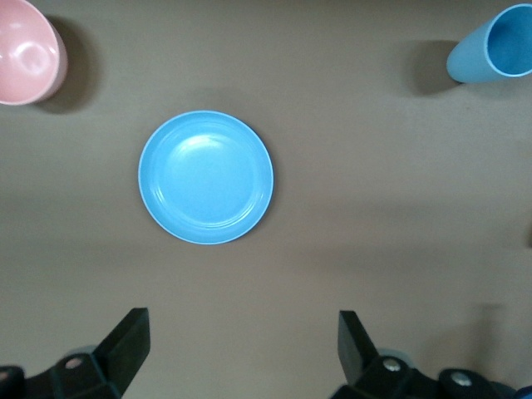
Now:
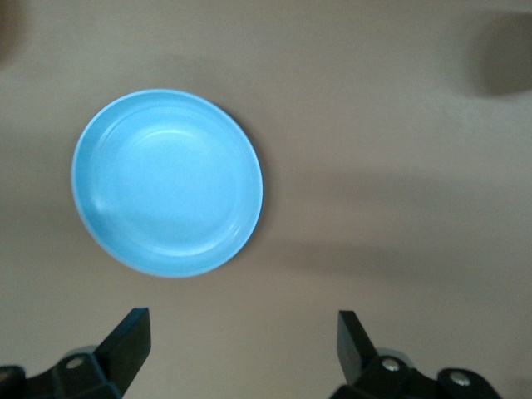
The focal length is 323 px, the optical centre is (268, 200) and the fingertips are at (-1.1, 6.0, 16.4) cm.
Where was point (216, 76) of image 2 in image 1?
[234, 99]
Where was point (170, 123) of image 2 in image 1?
[205, 134]
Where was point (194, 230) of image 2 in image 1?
[222, 211]
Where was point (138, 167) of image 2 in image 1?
[183, 166]
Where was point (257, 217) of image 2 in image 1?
[269, 199]
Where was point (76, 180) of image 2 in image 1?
[140, 178]
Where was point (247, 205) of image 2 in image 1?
[262, 190]
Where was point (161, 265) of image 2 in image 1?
[197, 237]
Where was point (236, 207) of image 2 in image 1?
[254, 192]
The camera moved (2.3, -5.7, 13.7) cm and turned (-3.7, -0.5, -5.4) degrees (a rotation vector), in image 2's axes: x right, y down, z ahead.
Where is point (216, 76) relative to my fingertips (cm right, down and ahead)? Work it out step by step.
Same point in image 1: (234, 99)
Lens distortion: small
Without the rotation = (234, 99) rotated by (3.7, 0.5, 5.4) degrees = (247, 73)
Shift in x = 247 - 216 = 31 px
Pixels from centre = 247 - 268 = -21 px
Depth = (focal length * move right - pixels from centre * move ahead) / shift = (323 * 2.3 - (-21) * 13.7) / 31 = (742.9 - (-287.7)) / 31 = 1030.6 / 31 = 33.2 cm
Right of the camera = (x - centre x) * depth / focal length = (216 - 268) * 33.2 / 323 = -5.3 cm
Down from the camera = (y - centre y) * depth / focal length = (76 - 200) * 33.2 / 323 = -12.7 cm
From the fingertips = (right, down, depth) - fingertips = (-5.3, -12.7, 33.2) - (-1.1, 6.0, 16.4) = (-4.2, -18.7, 16.8) cm
If I closed now, would that point be between the fingertips? no
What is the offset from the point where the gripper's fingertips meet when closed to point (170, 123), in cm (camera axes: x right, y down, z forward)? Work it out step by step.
Same point in image 1: (205, 134)
Lens distortion: small
Without the rotation = (205, 134) rotated by (3.7, 0.5, 5.4) degrees = (215, 106)
Shift in x = 215 - 170 = 45 px
Pixels from centre = 215 - 268 = -53 px
Depth = (focal length * move right - pixels from centre * move ahead) / shift = (323 * 2.3 - (-53) * 13.7) / 45 = (742.9 - (-726.1)) / 45 = 1469 / 45 = 32.6 cm
Right of the camera = (x - centre x) * depth / focal length = (170 - 268) * 32.6 / 323 = -9.9 cm
Down from the camera = (y - centre y) * depth / focal length = (123 - 200) * 32.6 / 323 = -7.8 cm
From the fingertips = (right, down, depth) - fingertips = (-9.9, -7.8, 32.6) - (-1.1, 6.0, 16.4) = (-8.8, -13.8, 16.2) cm
If I closed now, would that point be between the fingertips? no
